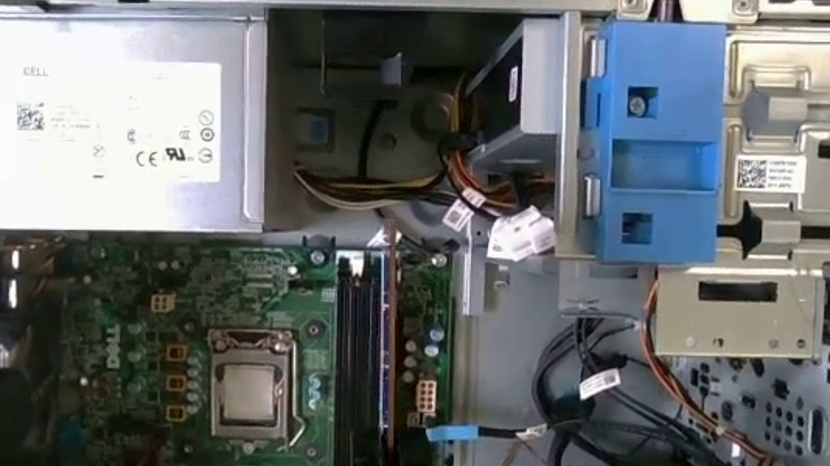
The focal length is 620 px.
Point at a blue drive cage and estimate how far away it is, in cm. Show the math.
Pixel: (655, 111)
Endpoints: (648, 261), (657, 22)
Apparent size = sqrt((657 - 648)**2 + (261 - 22)**2) = 239 px
True size ~ 8.2 cm
Depth = focal length * true size / apparent size = 620 * 8.2 / 239 = 21.3 cm
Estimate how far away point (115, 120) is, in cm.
22.3
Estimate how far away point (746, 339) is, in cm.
22.1
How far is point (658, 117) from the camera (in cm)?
20.9
